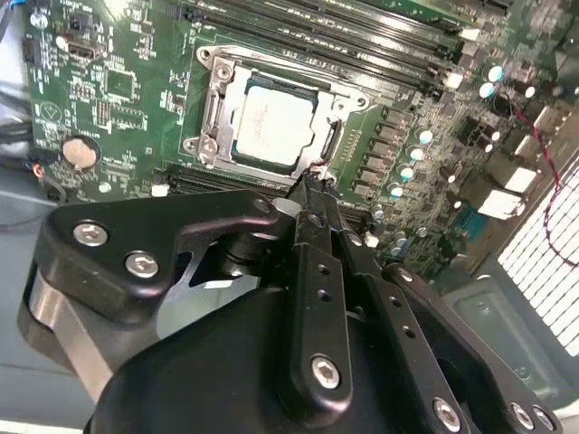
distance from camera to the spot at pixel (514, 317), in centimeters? 20.6cm
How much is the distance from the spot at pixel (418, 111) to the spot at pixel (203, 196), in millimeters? 168mm
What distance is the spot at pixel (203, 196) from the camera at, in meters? 0.099m
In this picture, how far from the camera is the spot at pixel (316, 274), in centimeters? 8.8cm
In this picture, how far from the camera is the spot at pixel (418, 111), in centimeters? 21.9cm
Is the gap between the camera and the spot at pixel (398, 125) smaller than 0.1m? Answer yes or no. no
